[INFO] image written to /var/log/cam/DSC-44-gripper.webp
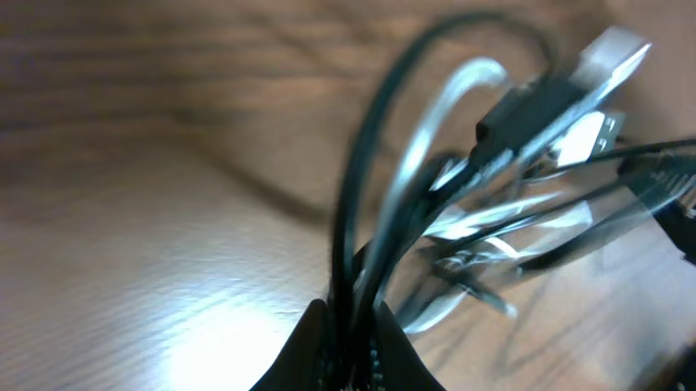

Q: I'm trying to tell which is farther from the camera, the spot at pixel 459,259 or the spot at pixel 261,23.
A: spot at pixel 459,259
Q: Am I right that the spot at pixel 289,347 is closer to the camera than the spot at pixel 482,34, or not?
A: yep
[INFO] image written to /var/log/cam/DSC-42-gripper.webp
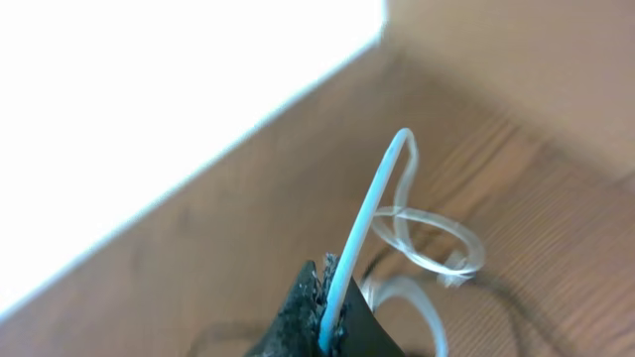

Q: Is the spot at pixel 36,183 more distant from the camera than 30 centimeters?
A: yep
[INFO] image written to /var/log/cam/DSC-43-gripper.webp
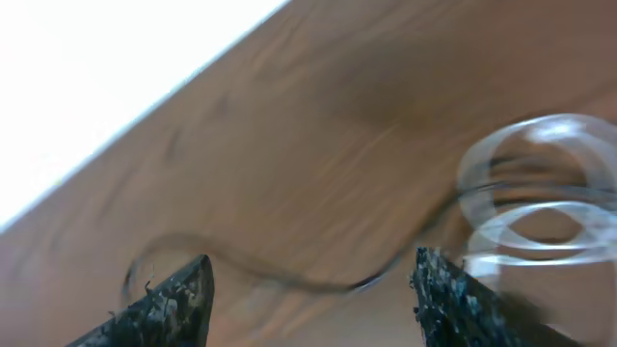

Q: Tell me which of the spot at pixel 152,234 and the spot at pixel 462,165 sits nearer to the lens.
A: spot at pixel 462,165
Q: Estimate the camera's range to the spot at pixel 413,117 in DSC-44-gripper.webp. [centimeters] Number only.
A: 23
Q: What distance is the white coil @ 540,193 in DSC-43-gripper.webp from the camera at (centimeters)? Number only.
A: 25
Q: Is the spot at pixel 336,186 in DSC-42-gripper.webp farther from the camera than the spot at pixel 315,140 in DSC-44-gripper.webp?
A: yep
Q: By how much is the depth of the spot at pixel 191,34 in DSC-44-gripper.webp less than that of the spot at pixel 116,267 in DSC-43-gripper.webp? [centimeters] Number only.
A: 23
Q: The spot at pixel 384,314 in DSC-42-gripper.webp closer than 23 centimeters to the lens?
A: nope
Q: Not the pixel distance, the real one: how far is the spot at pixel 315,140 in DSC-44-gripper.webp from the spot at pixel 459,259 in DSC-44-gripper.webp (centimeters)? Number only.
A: 13
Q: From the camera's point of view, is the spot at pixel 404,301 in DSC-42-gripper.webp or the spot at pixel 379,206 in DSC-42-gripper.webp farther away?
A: spot at pixel 379,206 in DSC-42-gripper.webp
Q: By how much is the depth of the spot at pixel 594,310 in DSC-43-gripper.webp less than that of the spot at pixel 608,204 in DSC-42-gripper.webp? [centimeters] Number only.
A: 12
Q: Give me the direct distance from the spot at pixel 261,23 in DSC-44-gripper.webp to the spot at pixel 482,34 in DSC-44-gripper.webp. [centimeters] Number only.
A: 16
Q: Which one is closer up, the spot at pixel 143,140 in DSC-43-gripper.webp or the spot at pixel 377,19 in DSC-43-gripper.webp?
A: spot at pixel 377,19 in DSC-43-gripper.webp
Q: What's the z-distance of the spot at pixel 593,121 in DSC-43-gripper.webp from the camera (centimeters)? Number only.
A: 25
